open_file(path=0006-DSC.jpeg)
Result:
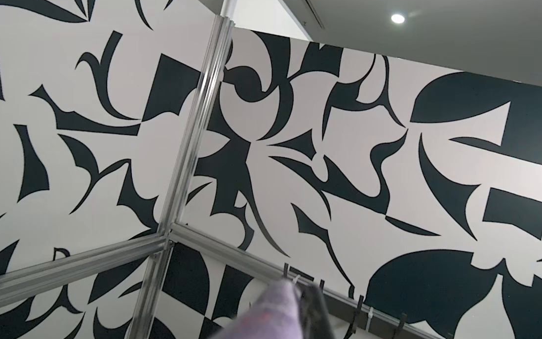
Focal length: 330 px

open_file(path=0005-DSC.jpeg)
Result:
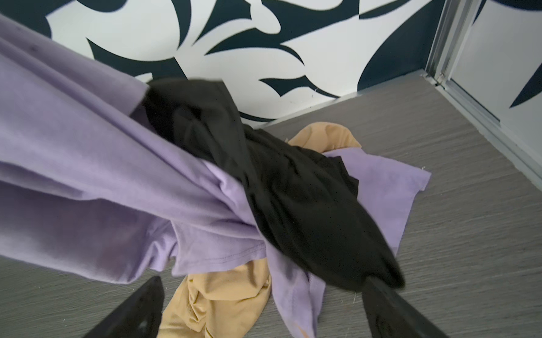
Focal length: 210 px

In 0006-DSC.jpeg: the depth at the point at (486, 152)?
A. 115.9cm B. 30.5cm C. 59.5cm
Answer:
C
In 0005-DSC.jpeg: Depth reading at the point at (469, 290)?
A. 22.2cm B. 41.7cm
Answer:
A
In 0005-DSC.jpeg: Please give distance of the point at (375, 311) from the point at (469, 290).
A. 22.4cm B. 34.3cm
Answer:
A
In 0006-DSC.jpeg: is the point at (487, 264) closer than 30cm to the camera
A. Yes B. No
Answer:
B
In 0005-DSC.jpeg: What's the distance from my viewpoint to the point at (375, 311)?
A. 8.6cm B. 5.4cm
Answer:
A
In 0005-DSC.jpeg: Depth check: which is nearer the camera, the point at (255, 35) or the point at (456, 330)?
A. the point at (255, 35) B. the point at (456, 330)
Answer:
B
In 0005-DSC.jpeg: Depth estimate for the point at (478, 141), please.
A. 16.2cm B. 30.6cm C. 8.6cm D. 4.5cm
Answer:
B
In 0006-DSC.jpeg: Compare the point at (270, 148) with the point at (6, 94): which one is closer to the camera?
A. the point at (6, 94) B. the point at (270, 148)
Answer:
A
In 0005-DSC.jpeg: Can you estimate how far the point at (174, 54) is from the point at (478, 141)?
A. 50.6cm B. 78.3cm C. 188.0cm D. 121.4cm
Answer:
A
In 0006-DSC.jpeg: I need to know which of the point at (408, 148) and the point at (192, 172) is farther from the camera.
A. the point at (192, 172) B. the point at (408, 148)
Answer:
A
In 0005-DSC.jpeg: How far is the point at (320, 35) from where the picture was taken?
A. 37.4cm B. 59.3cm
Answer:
A
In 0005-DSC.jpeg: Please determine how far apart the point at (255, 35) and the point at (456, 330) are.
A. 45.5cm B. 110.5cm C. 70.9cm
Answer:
A
